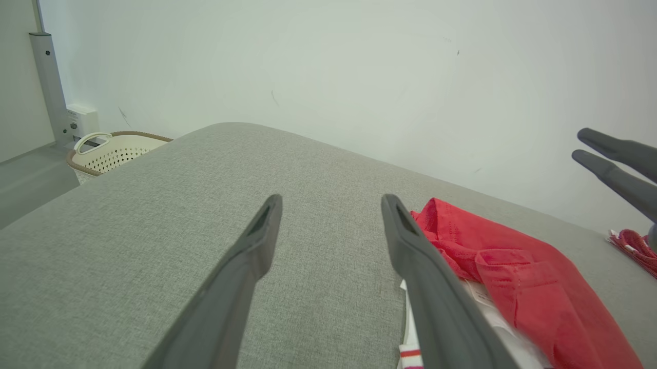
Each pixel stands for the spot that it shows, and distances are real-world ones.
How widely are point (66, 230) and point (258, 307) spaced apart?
17.9 centimetres

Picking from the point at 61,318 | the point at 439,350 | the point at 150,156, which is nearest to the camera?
the point at 439,350

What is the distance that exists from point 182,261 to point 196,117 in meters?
0.565

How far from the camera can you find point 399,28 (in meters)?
0.514

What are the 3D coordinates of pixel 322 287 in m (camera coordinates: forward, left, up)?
(0.205, 0.002, -0.090)

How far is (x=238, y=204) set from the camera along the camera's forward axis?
0.264m

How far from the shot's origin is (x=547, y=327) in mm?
165

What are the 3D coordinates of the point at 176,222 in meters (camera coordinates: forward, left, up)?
(0.229, 0.138, -0.040)

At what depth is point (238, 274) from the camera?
7.3cm

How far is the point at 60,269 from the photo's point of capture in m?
0.175

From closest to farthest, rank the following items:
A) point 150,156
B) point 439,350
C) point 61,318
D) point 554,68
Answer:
point 439,350, point 61,318, point 150,156, point 554,68

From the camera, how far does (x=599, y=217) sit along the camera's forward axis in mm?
612

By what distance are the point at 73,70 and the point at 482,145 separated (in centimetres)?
109.5

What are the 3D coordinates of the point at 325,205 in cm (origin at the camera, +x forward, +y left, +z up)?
(29.2, 0.0, -3.1)

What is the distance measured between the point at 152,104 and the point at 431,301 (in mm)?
811

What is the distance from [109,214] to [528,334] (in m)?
0.356

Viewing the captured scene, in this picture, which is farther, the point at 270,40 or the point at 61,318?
the point at 270,40

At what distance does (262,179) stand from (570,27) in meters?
0.668

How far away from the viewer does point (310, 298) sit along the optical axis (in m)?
0.197

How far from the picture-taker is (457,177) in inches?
24.72

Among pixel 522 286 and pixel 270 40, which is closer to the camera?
pixel 522 286

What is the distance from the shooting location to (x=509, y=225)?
0.361 m

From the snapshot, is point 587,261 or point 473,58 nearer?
point 587,261
